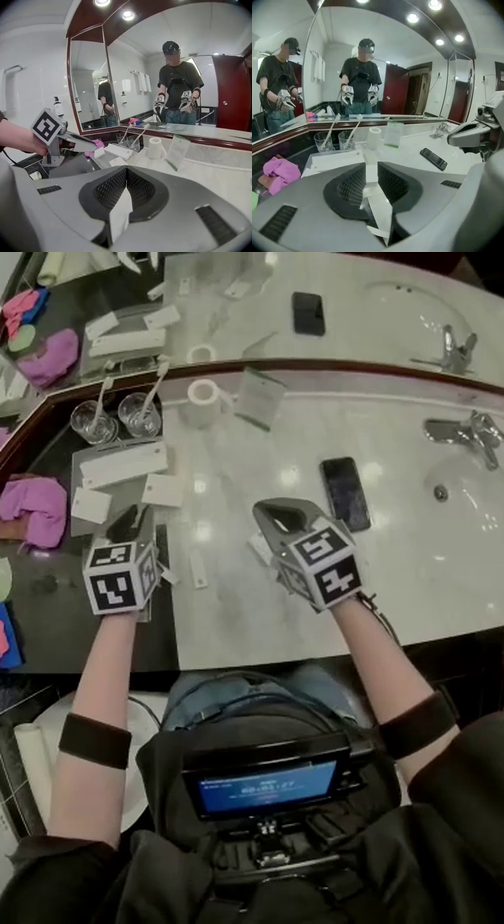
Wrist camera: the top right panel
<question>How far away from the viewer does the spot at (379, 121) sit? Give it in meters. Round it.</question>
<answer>The z-distance from the camera to the spot at (379, 121) is 0.42 m.</answer>
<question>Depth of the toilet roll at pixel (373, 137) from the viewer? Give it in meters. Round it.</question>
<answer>The camera depth at the toilet roll at pixel (373, 137) is 0.37 m.</answer>
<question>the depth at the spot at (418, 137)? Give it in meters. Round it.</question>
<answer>The spot at (418, 137) lies at roughly 0.57 m from the camera.</answer>
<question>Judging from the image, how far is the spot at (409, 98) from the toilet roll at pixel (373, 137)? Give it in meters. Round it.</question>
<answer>The estimated distance from the toilet roll at pixel (373, 137) to the spot at (409, 98) is 2.40 m.</answer>
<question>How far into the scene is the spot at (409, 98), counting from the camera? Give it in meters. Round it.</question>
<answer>From the lens, the spot at (409, 98) is about 2.29 m away.</answer>
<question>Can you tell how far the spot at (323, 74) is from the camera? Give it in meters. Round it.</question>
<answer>Measured from the camera, the spot at (323, 74) is 0.90 m away.</answer>
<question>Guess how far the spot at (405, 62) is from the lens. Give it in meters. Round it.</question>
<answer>In this image, the depth of the spot at (405, 62) is roughly 1.60 m.</answer>
